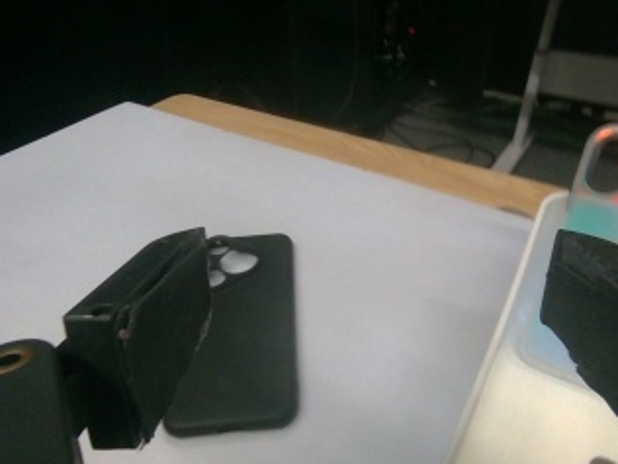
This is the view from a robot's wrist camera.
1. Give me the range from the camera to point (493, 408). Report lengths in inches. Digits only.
9.3
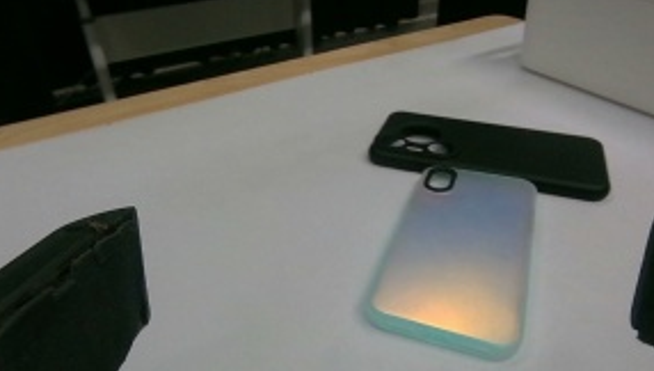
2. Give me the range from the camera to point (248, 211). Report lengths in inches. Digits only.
12.5
